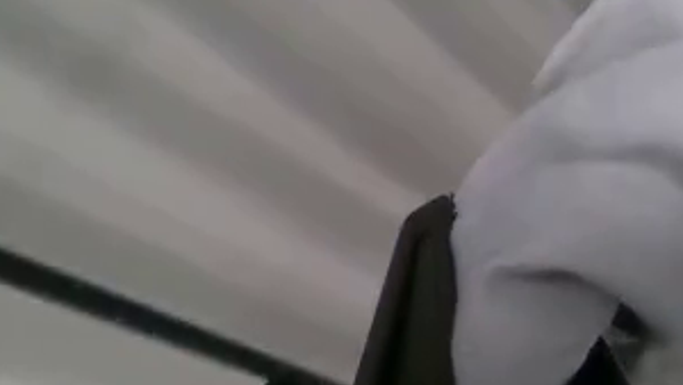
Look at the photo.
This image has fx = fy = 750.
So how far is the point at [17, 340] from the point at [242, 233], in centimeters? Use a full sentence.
A straight line from the point at [17, 340] to the point at [242, 233] would be 38.4cm long.
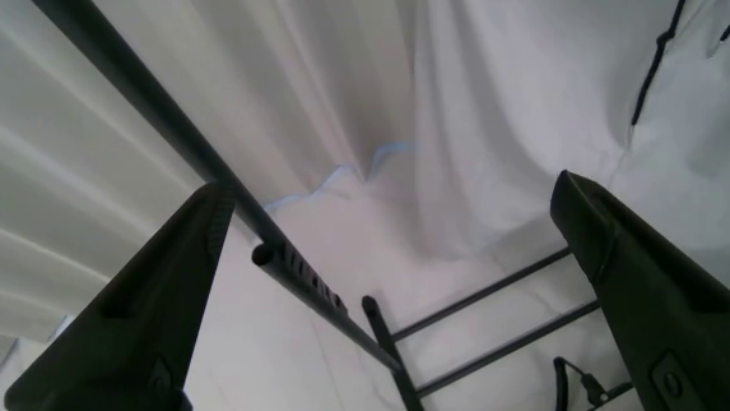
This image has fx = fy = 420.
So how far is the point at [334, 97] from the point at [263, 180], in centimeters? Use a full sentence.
A straight line from the point at [334, 97] to the point at [263, 180] would be 35.9cm long.
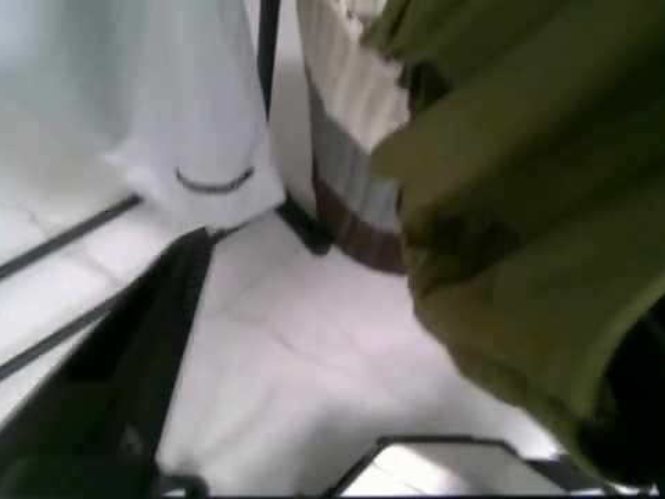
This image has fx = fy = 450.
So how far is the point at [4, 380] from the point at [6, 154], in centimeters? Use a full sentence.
A straight line from the point at [4, 380] to the point at [6, 154] would be 39.7cm long.
